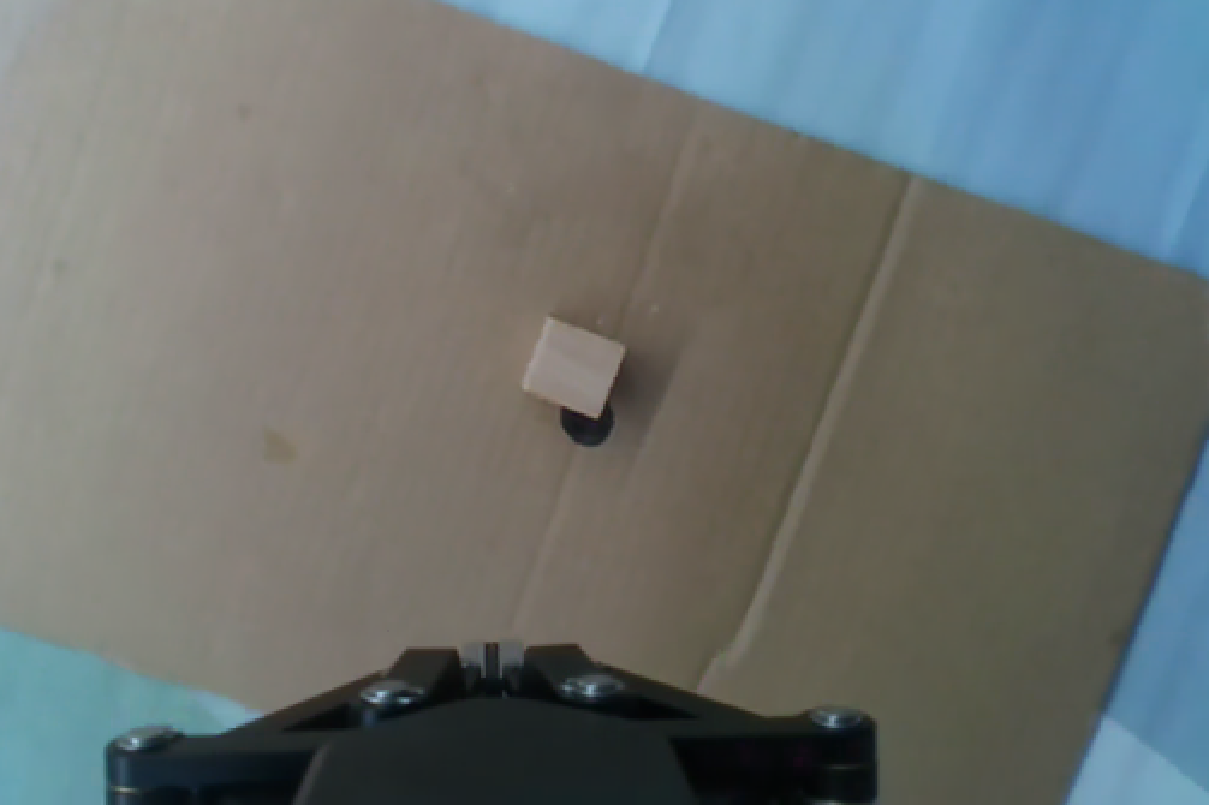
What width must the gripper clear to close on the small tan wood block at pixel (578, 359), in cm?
3.0
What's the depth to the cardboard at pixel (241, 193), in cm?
42.0
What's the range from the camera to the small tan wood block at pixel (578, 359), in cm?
39.6
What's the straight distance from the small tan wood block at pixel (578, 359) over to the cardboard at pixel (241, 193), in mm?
146
